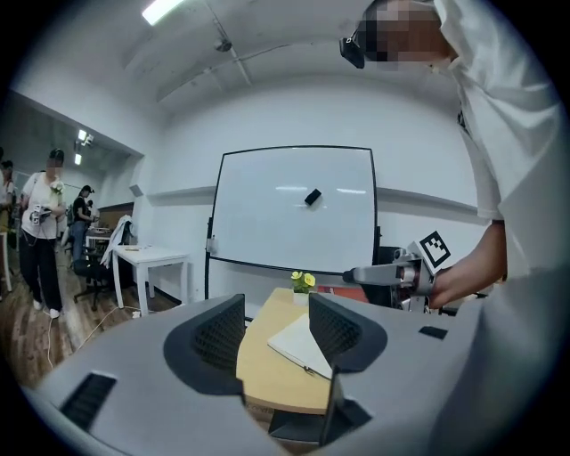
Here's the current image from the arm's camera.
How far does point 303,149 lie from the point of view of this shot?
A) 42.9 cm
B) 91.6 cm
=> B
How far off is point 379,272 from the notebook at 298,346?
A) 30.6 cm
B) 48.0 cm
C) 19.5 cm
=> A
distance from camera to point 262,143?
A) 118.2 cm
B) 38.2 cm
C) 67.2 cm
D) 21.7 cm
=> A
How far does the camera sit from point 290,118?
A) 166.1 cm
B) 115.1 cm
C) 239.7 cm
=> B
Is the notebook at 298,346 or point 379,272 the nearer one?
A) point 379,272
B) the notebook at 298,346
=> A
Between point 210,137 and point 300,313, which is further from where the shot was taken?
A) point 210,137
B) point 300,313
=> A
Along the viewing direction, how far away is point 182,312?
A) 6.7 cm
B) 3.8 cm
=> A
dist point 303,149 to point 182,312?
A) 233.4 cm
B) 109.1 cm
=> B
